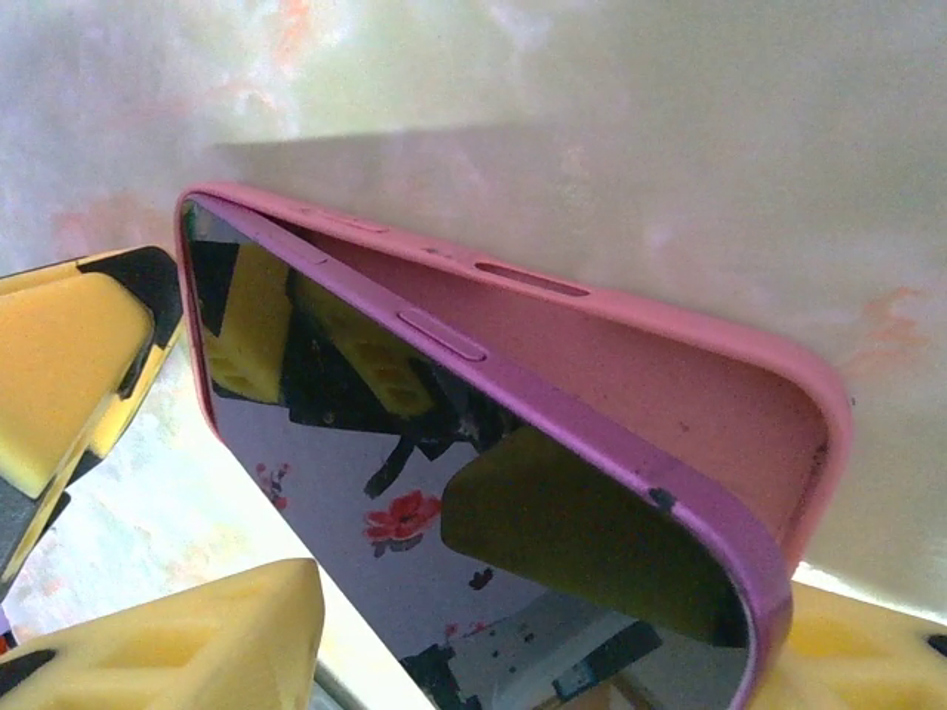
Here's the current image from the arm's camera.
Wrist image vertical direction from the tool axis for the case @ column 637, row 372	Up.
required lateral move for the case @ column 637, row 372	Right.
